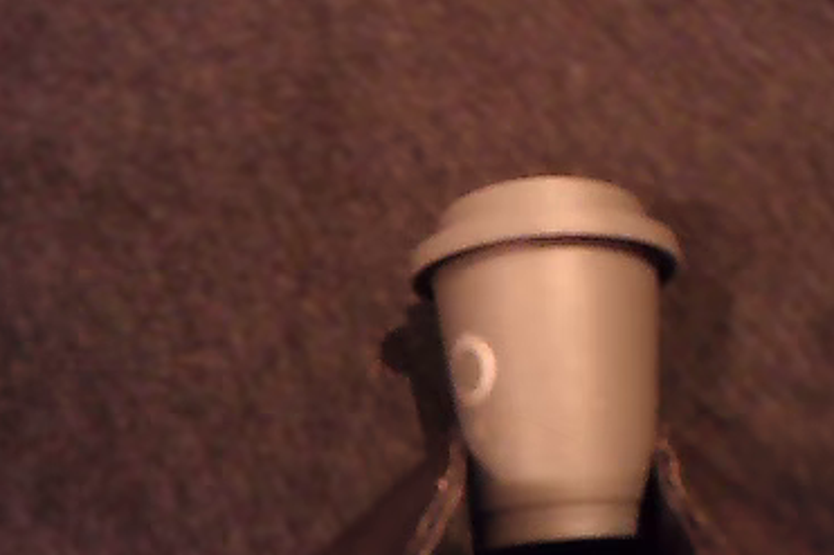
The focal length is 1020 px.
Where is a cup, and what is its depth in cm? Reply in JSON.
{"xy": [542, 273], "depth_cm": 11.9}
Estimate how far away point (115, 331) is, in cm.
14.5
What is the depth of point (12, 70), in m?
0.17
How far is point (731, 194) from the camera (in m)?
0.16
